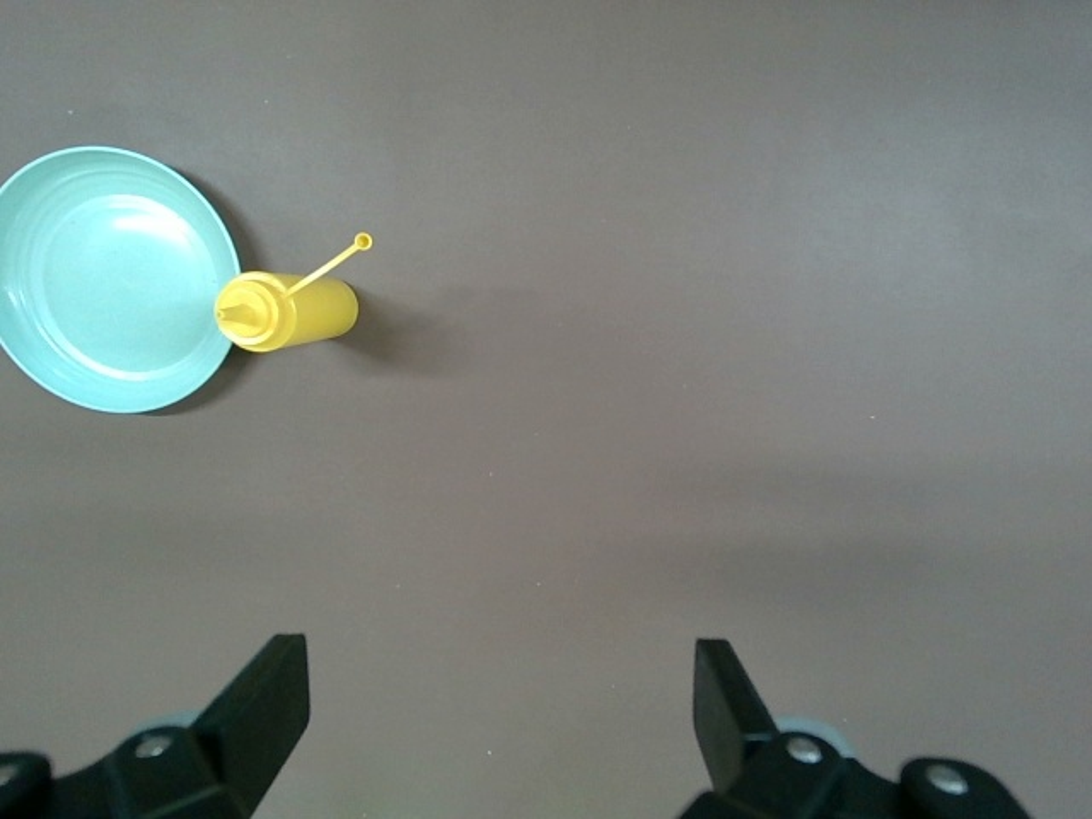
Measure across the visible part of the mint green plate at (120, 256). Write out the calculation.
Physical span ≈ 19.8 cm
Edges: (119, 149), (119, 412)
Span in pixels = 412 - 149 = 263 px
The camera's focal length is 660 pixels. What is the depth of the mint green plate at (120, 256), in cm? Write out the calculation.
Distance = focal length · physical span / span in pixels = 660 · 19.8 / 263 = 49.7 cm
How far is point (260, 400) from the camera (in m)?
0.54
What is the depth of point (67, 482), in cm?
55.0
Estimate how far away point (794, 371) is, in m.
0.54
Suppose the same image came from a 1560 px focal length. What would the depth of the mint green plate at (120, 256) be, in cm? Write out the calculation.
Distance = focal length · physical span / span in pixels = 1560 · 19.8 / 263 = 117.4 cm
